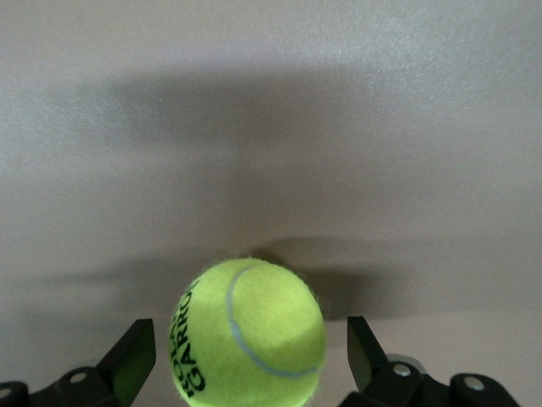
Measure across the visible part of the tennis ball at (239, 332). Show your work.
True span ≈ 6.2 cm
Edges: (170, 332), (324, 332)
Span in pixels = 324 - 170 = 154 px
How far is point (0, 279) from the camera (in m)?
0.183
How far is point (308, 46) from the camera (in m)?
0.128
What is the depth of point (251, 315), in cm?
12.1
